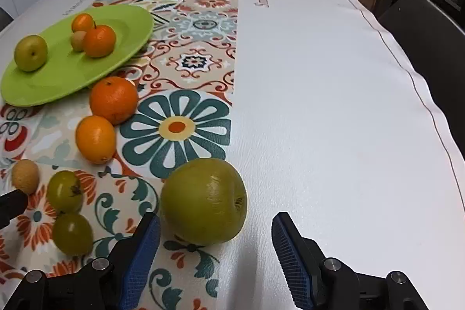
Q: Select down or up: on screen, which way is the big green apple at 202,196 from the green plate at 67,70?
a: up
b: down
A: b
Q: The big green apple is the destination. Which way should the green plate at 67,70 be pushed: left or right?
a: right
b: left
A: a
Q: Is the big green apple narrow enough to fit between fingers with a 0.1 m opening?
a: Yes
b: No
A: a
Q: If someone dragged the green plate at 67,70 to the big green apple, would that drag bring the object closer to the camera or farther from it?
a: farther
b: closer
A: b
